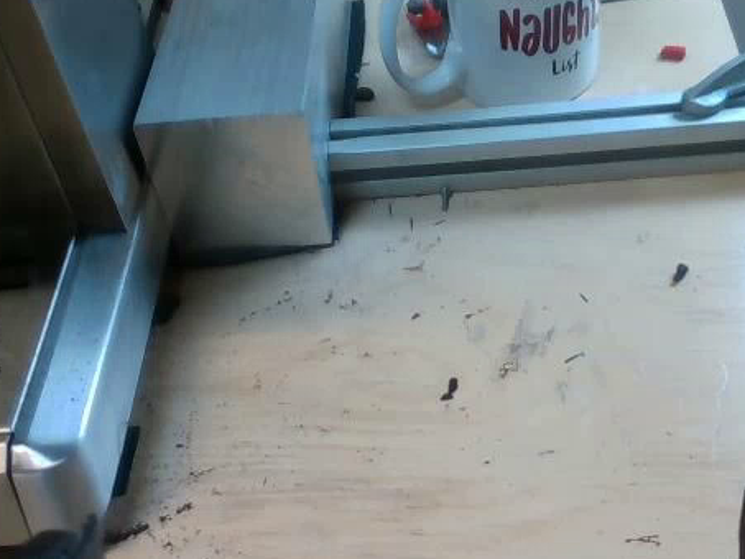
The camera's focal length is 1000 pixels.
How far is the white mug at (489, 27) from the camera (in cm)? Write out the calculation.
True size ≈ 11.5 cm
Edges: (380, 27), (597, 27)
Size in pixels = 597 − 380 = 217 px
Distance = focal length × true size / size in pixels = 1000 × 11.5 / 217 = 53.0 cm
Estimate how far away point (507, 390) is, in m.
0.422
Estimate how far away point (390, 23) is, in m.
0.519
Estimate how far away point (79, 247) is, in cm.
43.1
